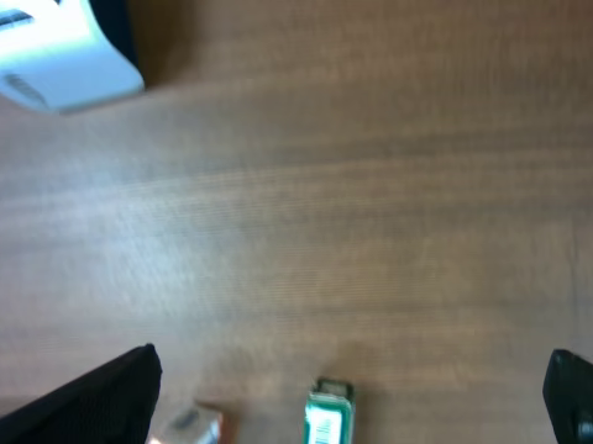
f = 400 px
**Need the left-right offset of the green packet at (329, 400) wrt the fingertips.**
1.4 centimeters to the left, approximately.

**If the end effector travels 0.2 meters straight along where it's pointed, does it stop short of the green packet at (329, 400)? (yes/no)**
no

